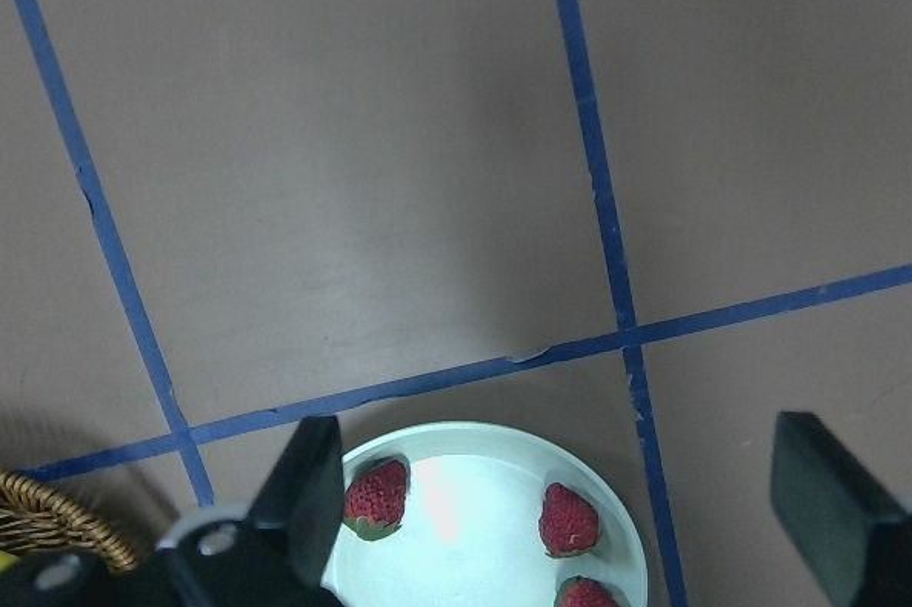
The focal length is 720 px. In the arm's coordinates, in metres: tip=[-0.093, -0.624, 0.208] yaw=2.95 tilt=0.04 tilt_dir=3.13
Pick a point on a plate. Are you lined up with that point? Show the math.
Plate: at (466, 564)
Where the gripper would land: (521, 257)
Gap right in the image ≈ -0.032 m
Gap up in the image ≈ -0.169 m
Image right, in the arm's axes = (cos(yaw), sin(yaw)) = (cos(2.95), sin(2.95)) = (-0.982, 0.190)
Image up, in the arm's axes = (-sin(yaw), cos(yaw)) = (-0.190, -0.982)
Move = gap right · image right + gap up · image up = -0.032 · (-0.982, 0.190) + (-0.169) · (-0.190, -0.982) = (0.064, 0.160) m
Goal = tip + move = (-0.093, -0.624) + (0.064, 0.160) = (-0.029, -0.464) m
Distance to move = √(0.064² + 0.160²) = 0.172 m
Lined up (within 0.02 m)? 0.172 ≥ 0.02, so no
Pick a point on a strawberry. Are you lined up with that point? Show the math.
Strawberry: at (569, 521)
Where the gripper would land: (521, 257)
Gap right in the image ≈ 0.020 m
Gap up in the image ≈ -0.131 m
Image right, in the arm's axes = (cos(yaw), sin(yaw)) = (cos(2.95), sin(2.95)) = (-0.982, 0.190)
Image up, in the arm's axes = (-sin(yaw), cos(yaw)) = (-0.190, -0.982)
Move = gap right · image right + gap up · image up = 0.020 · (-0.982, 0.190) + (-0.131) · (-0.190, -0.982) = (0.005, 0.132) m
Goal = tip + move = (-0.093, -0.624) + (0.005, 0.132) = (-0.088, -0.492) m
Distance to move = √(0.005² + 0.132²) = 0.132 m
Lined up (within 0.02 m)? 0.132 ≥ 0.02, so no
